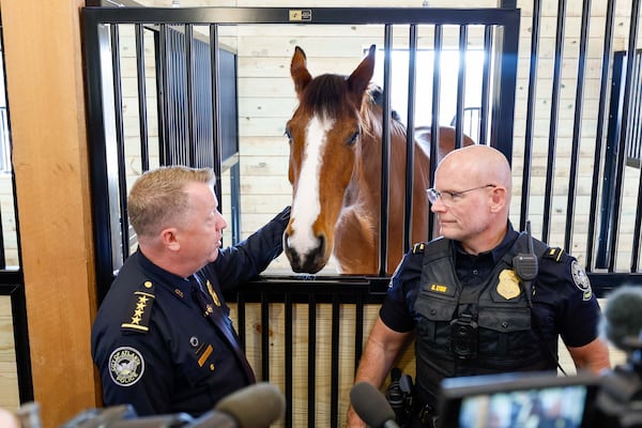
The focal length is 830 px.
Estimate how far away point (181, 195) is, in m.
2.05
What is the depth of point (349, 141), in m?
2.28
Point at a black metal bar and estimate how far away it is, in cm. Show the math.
Location: (308, 11)
Edge pixels: (87, 11), (517, 17)
Span in pixels = √((517 − 87)² + (17 − 11)²) = 430 px
True span ≈ 115.5 cm
Depth = focal length × true span ÷ span in pixels = 830 × 115.5 ÷ 430 = 222.9 cm
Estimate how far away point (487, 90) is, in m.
2.24
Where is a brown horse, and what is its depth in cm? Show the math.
Location: (348, 173)
Edge pixels: (337, 75), (356, 272)
Span in pixels = √((356 − 337)² + (272 − 75)²) = 198 px
True span ≈ 54.8 cm
Depth = focal length × true span ÷ span in pixels = 830 × 54.8 ÷ 198 = 229.7 cm
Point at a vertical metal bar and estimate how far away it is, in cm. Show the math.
Location: (385, 152)
Edge pixels: (381, 274), (387, 24)
Span in pixels = √((387 − 381)² + (274 − 24)²) = 250 px
True span ≈ 69.9 cm
Depth = focal length × true span ÷ span in pixels = 830 × 69.9 ÷ 250 = 232.1 cm
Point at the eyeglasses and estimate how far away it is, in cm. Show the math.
Location: (451, 195)
Edge pixels: (428, 198), (495, 186)
Span in pixels = √((495 − 428)² + (198 − 186)²) = 68 px
True span ≈ 17.8 cm
Depth = focal length × true span ÷ span in pixels = 830 × 17.8 ÷ 68 = 217.3 cm
